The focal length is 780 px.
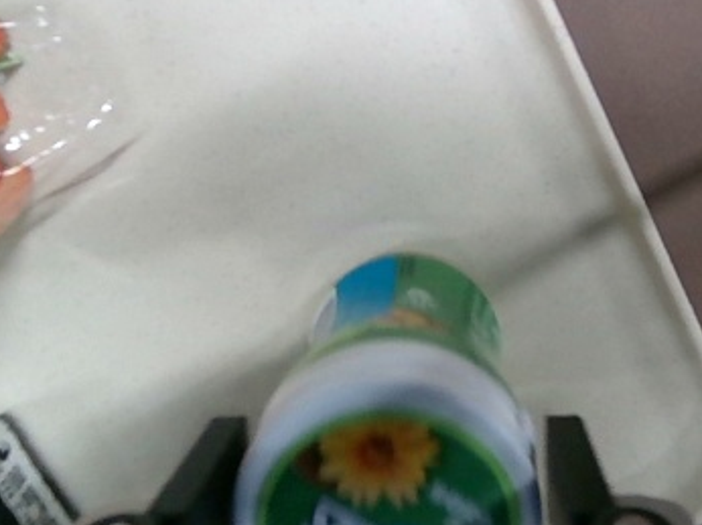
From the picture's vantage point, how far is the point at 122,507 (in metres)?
0.242

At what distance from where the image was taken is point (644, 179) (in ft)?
0.667

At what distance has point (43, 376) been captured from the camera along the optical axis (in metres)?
0.231

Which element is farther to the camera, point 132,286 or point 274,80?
point 132,286

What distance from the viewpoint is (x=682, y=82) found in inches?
7.65

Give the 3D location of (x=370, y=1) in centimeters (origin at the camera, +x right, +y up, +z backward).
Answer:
(0.5, 6.6, -19.2)

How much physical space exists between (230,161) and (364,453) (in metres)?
0.098

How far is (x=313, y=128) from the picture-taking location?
20.4 cm

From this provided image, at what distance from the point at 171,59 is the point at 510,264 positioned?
0.339ft

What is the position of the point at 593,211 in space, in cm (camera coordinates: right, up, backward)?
(6.5, 1.4, -20.4)

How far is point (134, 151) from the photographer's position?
0.686 feet

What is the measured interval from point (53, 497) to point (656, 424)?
171 millimetres

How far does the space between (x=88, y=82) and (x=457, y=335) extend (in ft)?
0.379

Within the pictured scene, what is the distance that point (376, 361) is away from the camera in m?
0.142

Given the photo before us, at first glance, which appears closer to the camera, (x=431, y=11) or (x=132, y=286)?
(x=431, y=11)

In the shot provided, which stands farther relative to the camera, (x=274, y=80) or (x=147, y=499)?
(x=147, y=499)

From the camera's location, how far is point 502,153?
20.2 centimetres

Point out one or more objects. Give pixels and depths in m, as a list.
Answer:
- small white green-lidded gum bottle [392,485]: 0.138 m
